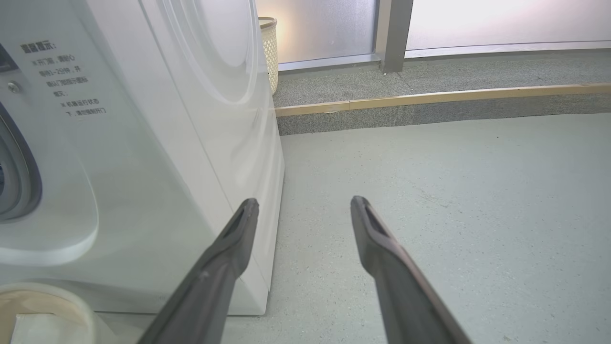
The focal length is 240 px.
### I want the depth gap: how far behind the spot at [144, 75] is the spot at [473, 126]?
69.8 cm.

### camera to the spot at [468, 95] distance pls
83.0 cm.

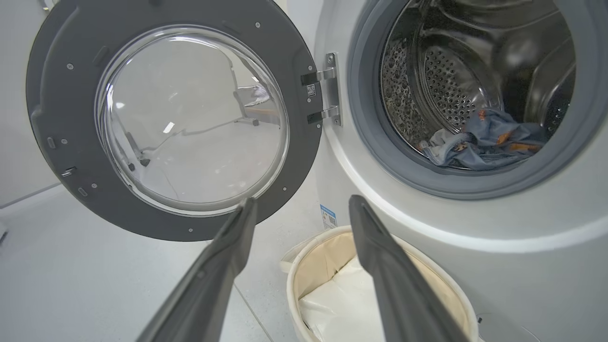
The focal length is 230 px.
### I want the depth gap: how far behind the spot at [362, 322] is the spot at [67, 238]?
60.4 cm.

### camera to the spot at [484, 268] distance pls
35.2 cm.

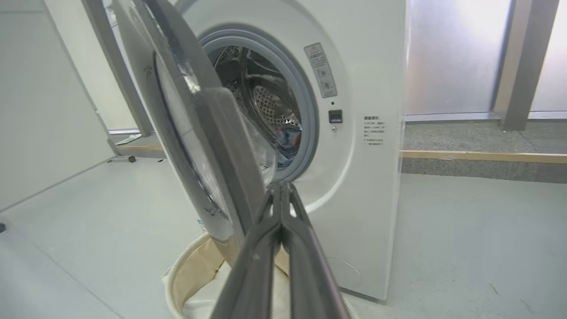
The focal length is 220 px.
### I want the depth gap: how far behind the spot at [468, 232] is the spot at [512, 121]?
25.2 cm.

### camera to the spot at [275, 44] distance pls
36.0 cm.

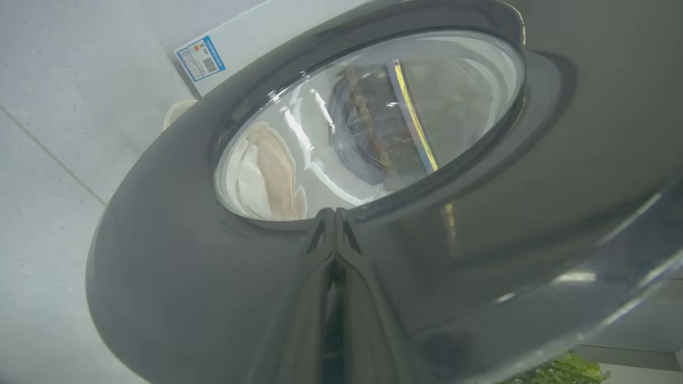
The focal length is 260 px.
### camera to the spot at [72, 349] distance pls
44.0 cm.

